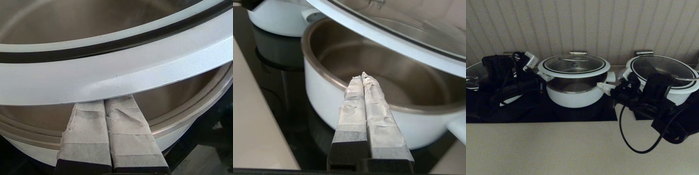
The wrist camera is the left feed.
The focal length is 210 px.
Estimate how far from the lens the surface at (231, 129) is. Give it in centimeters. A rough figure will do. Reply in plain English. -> Around 29 cm.
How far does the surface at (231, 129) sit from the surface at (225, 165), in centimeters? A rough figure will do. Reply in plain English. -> Somewhere around 5 cm.
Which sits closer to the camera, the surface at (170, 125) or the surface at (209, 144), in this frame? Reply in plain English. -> Should be the surface at (170, 125).
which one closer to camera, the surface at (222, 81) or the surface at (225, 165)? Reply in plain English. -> I'd say the surface at (222, 81).
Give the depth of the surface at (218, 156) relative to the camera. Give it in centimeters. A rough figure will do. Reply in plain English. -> The camera is 27 cm from the surface at (218, 156).
